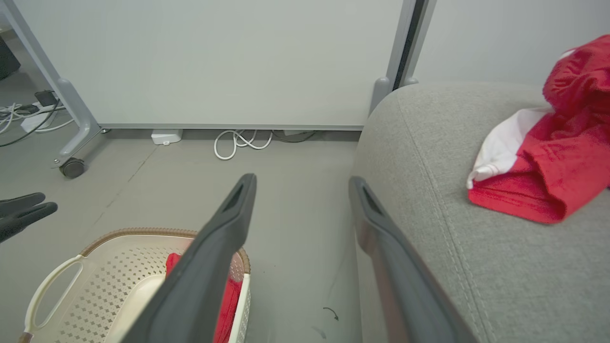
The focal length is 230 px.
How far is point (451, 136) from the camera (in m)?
0.26
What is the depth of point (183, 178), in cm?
69.5
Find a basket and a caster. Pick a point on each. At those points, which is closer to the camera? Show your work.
Basket: at (95, 267), depth ~ 37.9 cm
Caster: at (72, 166), depth ~ 68.0 cm
Compare the depths: 37.9 < 68.0
Closer: basket
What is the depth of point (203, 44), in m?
0.59
